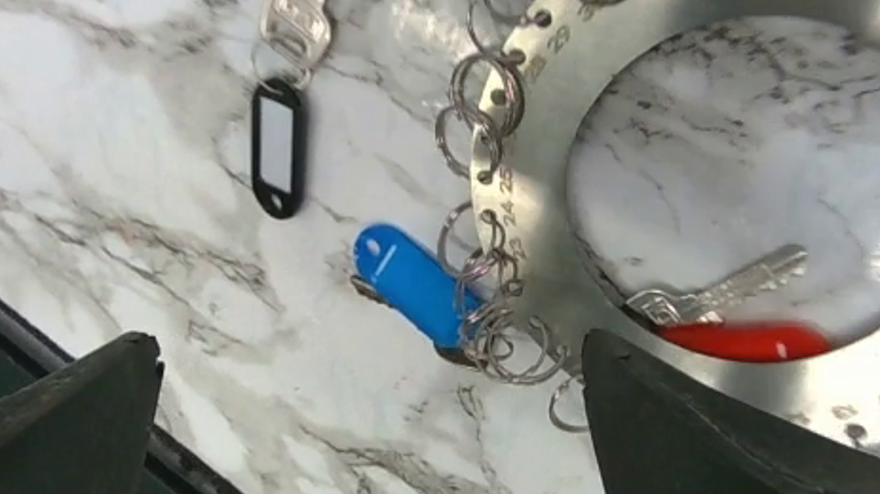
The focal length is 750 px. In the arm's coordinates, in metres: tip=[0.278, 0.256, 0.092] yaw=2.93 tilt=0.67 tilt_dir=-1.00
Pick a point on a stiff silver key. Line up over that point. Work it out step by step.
Stiff silver key: at (668, 308)
Going straight down, the gripper lands at: (506, 219)
Error right in the image: about 0.046 m
Error up in the image: about -0.019 m
Image right, in the arm's axes = (cos(yaw), sin(yaw)) = (cos(2.93), sin(2.93)) = (-0.978, 0.210)
Image up, in the arm's axes = (-sin(yaw), cos(yaw)) = (-0.210, -0.978)
Move = error right * image right + error up * image up = 0.046 * (-0.978, 0.210) + (-0.019) * (-0.210, -0.978) = (-0.041, 0.028) m
Target = tip + move = (0.278, 0.256) + (-0.041, 0.028) = (0.237, 0.284) m
Distance to move = sqrt((-0.041)^2 + 0.028^2) = 0.050 m
Lined up to begin with (within 0.02 m)? 0.050 >= 0.02, so no
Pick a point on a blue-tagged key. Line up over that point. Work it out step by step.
Blue-tagged key: at (401, 276)
Going straight down, the gripper lands at: (506, 219)
Error right in the image: about -0.034 m
Error up in the image: about -0.027 m
Image right, in the arm's axes = (cos(yaw), sin(yaw)) = (cos(2.93), sin(2.93)) = (-0.978, 0.210)
Image up, in the arm's axes = (-sin(yaw), cos(yaw)) = (-0.210, -0.978)
Move = error right * image right + error up * image up = -0.034 * (-0.978, 0.210) + (-0.027) * (-0.210, -0.978) = (0.039, 0.019) m
Target = tip + move = (0.278, 0.256) + (0.039, 0.019) = (0.317, 0.275) m
Distance to move = sqrt(0.039^2 + 0.019^2) = 0.043 m
Lined up to begin with (within 0.02 m)? 0.043 >= 0.02, so no
